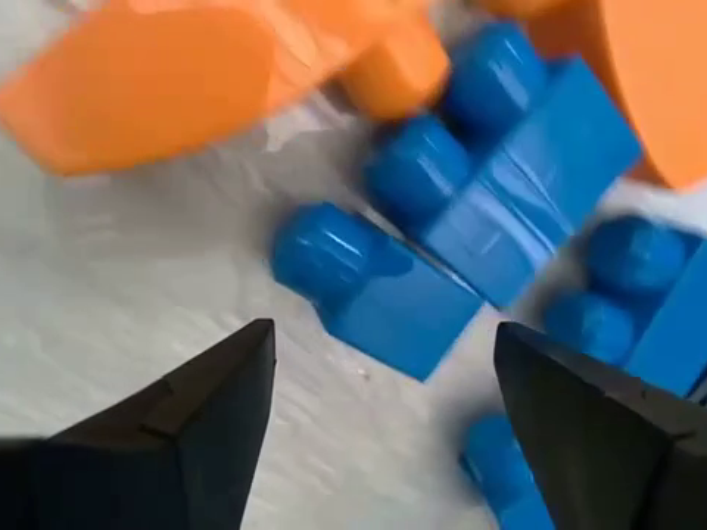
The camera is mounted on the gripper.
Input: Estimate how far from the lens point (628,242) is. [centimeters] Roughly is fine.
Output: 17 cm
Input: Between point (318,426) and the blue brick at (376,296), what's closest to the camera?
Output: The blue brick at (376,296)
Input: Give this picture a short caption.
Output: Gripper above colourful toy bricks
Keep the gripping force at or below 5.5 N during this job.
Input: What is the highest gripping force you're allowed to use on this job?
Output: The highest gripping force allowed is 5.5 N.
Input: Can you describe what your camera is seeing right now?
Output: Several blue toy bricks with rounded studs and some orange pieces lie on a pale surface, with two dark gripper fingers reaching in from the bottom of the view.
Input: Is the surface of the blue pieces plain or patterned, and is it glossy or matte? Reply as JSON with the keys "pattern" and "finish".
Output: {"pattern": "plain", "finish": "glossy"}
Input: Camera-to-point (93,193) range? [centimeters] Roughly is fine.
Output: 13 cm
